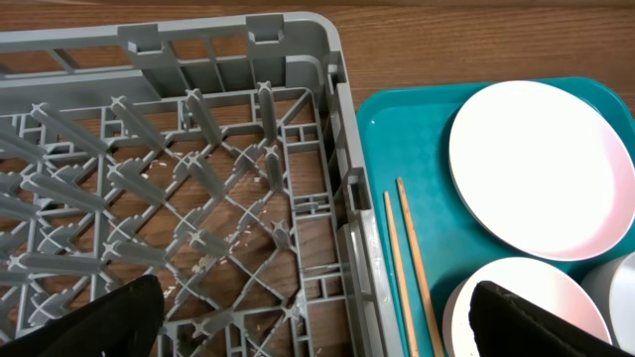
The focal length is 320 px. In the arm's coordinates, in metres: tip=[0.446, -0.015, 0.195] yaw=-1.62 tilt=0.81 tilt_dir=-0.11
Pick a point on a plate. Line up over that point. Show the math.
Plate: pixel (542, 170)
Going straight down, the gripper lands at: (303, 294)
Offset right in the image ~ 0.241 m
Offset up in the image ~ 0.121 m
Image right, in the arm's axes = (cos(yaw), sin(yaw)) = (cos(-1.62), sin(-1.62)) = (-0.049, -0.999)
Image up, in the arm's axes = (-sin(yaw), cos(yaw)) = (0.999, -0.049)
Move = offset right * image right + offset up * image up = 0.241 * (-0.049, -0.999) + 0.121 * (0.999, -0.049) = (0.109, -0.247) m
Target = tip + move = (0.446, -0.015) + (0.109, -0.247) = (0.555, -0.262) m
Distance to move = sqrt(0.109**2 + (-0.247)**2) = 0.270 m
Lined up already (within 0.02 m)? 0.270 >= 0.02, so no
